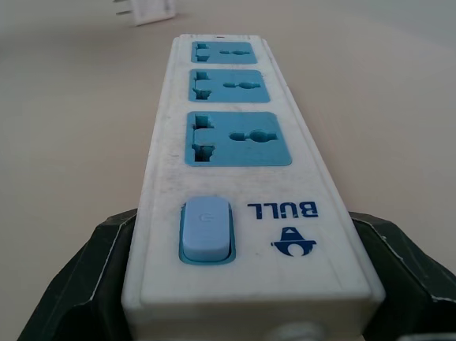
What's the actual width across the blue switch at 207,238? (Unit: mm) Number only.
11
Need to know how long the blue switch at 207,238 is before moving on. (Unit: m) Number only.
0.016
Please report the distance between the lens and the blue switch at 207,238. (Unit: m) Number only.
0.067
